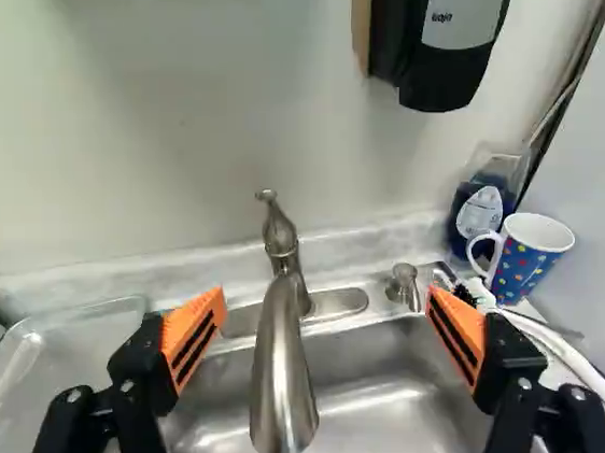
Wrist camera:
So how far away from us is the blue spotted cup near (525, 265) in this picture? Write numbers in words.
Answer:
fourteen inches
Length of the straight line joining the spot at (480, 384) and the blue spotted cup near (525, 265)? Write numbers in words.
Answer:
thirteen inches
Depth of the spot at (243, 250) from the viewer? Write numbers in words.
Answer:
eighteen inches
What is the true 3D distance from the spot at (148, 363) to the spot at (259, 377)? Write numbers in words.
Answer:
four inches
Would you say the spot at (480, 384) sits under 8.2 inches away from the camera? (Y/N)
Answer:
Y
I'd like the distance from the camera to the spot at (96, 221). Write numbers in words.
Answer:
sixteen inches
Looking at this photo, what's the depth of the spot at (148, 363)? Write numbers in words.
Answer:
four inches
